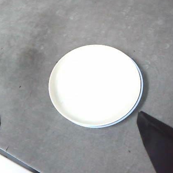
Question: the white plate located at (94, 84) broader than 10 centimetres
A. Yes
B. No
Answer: A

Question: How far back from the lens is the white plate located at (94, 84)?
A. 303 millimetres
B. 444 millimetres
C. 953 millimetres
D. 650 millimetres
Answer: B

